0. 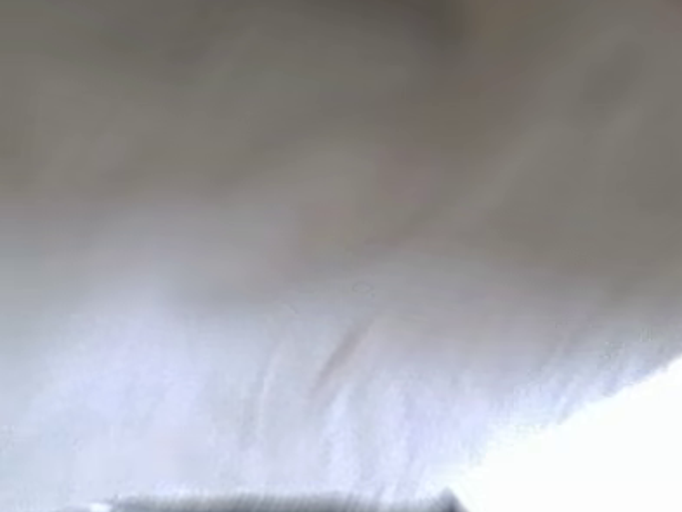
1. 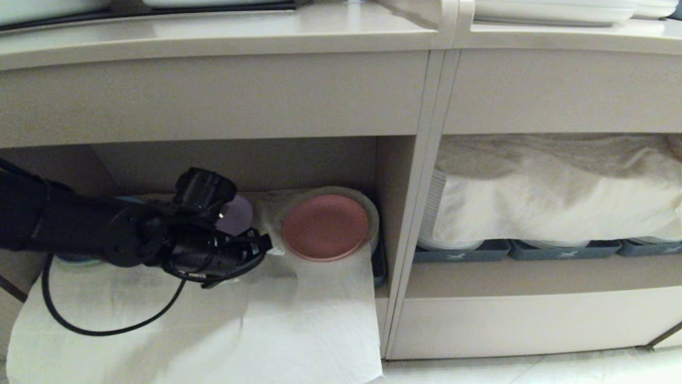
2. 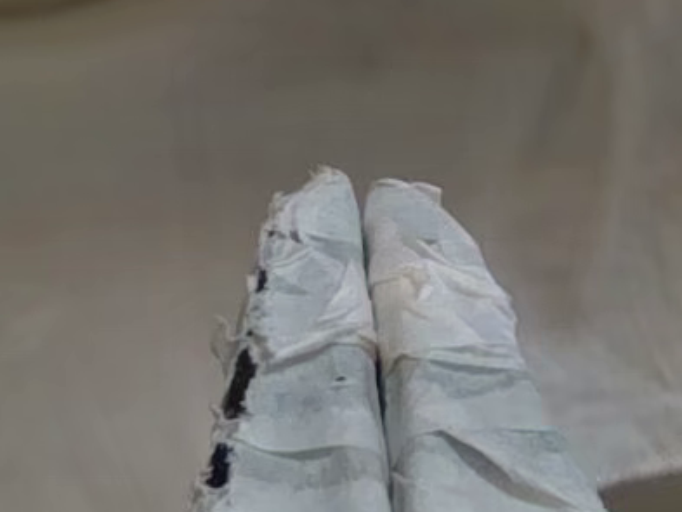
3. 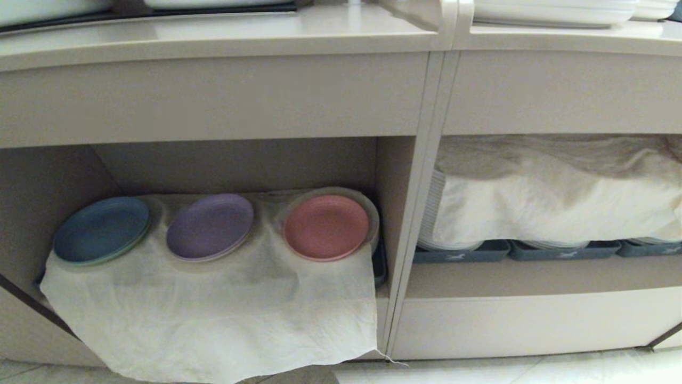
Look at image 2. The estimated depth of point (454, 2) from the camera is 18.7 inches.
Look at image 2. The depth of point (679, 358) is 19.7 inches.
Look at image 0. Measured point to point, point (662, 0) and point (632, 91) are 0.9 inches apart.
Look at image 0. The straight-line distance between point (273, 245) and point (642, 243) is 3.8 inches.
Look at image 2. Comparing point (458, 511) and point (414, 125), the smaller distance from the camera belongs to point (458, 511).
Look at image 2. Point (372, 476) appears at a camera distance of 3.5 inches.
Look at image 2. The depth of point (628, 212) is 18.7 inches.
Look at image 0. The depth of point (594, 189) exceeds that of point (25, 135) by 2.2 inches.
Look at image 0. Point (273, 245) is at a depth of 10.0 inches.
